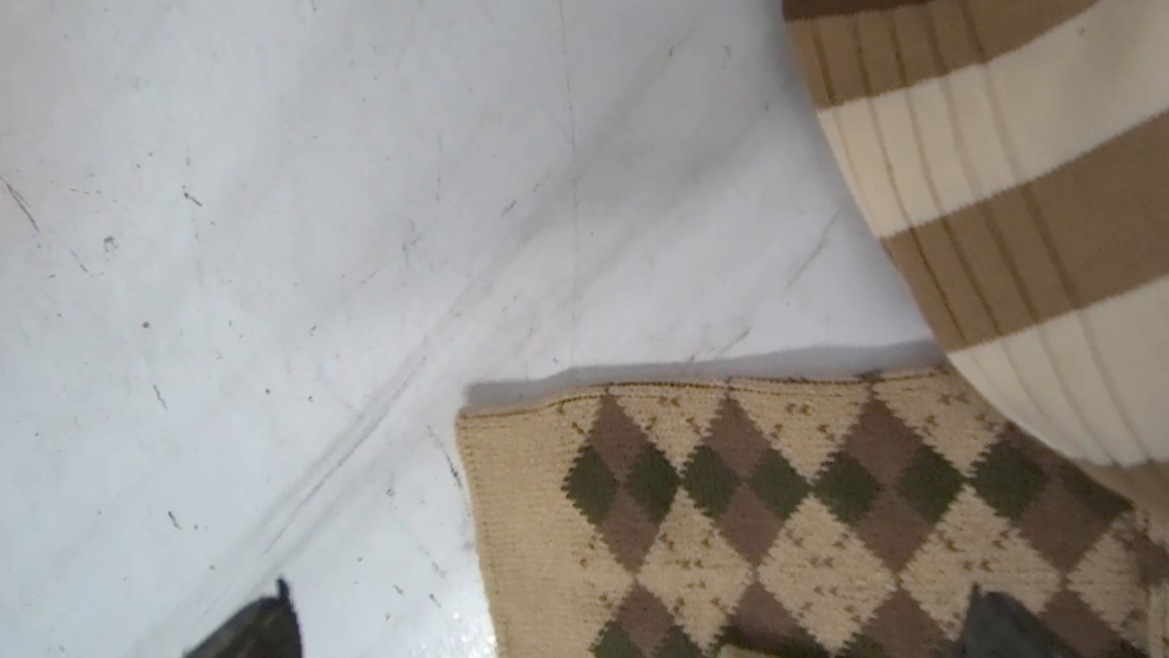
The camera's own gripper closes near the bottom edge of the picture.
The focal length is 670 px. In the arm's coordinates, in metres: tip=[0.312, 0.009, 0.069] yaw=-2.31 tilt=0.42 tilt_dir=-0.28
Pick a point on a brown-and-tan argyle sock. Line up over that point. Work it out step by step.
Brown-and-tan argyle sock: pixel (790, 520)
Where the gripper would land: (677, 475)
Gap right in the picture ≈ 0.024 m
Gap up in the picture ≈ -0.008 m
Picture right, in the arm's axes = (cos(yaw), sin(yaw)) = (cos(-2.31), sin(-2.31)) = (-0.674, -0.739)
Picture up, in the arm's axes = (-sin(yaw), cos(yaw)) = (0.739, -0.674)
Move = gap right × picture right + gap up × picture up = 0.024 × (-0.674, -0.739) + (-0.008) × (0.739, -0.674) = (-0.022, -0.012) m
New position = tip + move = (0.312, 0.009) + (-0.022, -0.012) = (0.290, -0.003) m
Distance to move = √((-0.022)² + (-0.012)²) = 0.025 m
Lined up before the move (within 0.02 m)? 0.025 ≥ 0.02, so no
